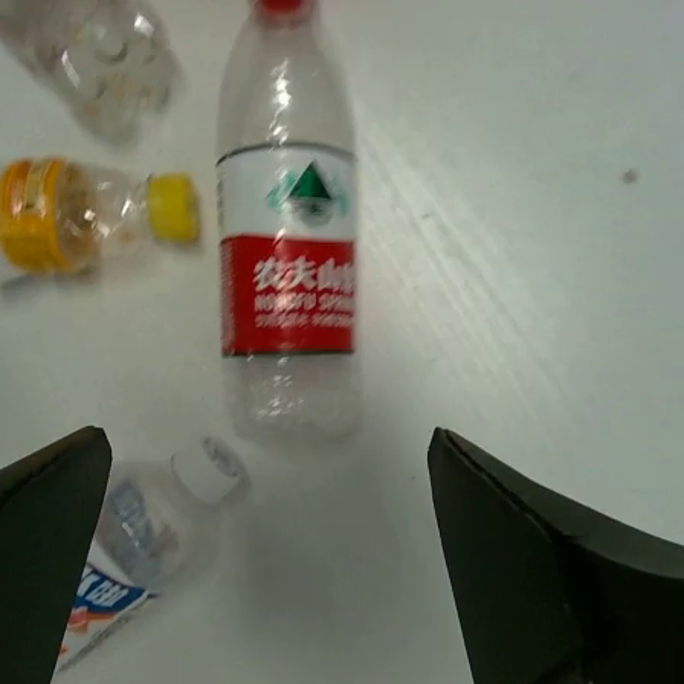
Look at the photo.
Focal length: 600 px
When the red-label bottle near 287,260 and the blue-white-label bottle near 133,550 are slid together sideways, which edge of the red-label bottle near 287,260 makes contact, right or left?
left
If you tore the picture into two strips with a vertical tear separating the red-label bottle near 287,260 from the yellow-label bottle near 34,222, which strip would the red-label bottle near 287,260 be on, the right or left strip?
right
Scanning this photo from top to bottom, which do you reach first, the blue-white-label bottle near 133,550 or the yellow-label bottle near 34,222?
the yellow-label bottle
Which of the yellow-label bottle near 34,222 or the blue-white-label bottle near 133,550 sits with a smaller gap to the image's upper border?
the yellow-label bottle
